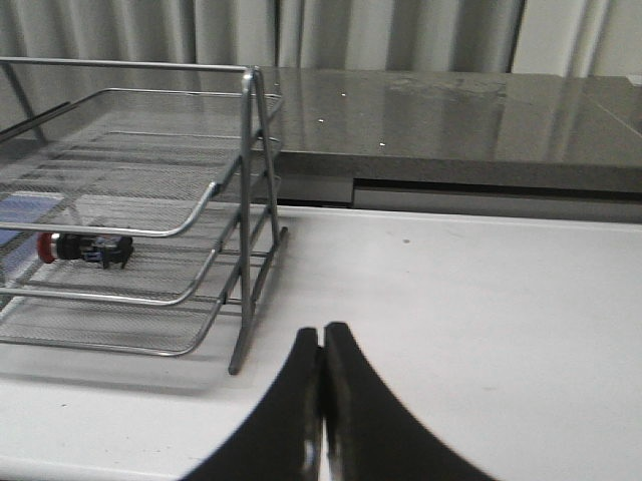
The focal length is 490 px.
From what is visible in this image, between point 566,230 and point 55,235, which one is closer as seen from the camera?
point 55,235

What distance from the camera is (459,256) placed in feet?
2.115

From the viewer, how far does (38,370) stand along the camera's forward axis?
0.465m

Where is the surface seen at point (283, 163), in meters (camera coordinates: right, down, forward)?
(-0.062, -0.099, 0.733)

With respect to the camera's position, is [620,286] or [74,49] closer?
[620,286]

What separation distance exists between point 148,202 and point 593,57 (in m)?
1.088

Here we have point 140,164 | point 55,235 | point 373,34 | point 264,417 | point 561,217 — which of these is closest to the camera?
point 264,417

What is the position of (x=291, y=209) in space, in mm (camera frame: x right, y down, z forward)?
(-52, -31, 762)

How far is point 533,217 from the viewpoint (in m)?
0.732

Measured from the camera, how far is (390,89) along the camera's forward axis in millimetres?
1051

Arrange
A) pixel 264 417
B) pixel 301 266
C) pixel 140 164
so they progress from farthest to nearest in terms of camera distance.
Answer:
pixel 301 266
pixel 140 164
pixel 264 417

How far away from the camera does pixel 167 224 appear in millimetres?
406

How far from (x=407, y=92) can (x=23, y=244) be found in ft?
2.492

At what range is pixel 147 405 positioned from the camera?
1.409 ft

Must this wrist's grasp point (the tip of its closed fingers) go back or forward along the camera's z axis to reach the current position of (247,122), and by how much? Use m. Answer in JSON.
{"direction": "forward", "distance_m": 0.341}

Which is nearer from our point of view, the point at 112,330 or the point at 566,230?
the point at 112,330

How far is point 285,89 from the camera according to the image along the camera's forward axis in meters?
1.053

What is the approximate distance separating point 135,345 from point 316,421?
456 mm

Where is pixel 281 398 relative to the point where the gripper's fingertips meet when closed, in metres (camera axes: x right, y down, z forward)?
(-0.008, -0.004, -0.035)

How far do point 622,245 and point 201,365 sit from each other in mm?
567

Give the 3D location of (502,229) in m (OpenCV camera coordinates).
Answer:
(0.253, 0.000, 0.706)

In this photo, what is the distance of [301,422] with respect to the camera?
75 millimetres

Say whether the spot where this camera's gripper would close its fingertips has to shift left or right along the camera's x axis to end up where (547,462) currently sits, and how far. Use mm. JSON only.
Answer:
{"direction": "right", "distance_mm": 171}

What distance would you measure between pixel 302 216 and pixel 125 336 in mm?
321

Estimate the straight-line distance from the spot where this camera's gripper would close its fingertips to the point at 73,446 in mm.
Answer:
368

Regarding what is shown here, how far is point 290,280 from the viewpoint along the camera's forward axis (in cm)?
59.8

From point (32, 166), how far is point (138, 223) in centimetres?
19.0
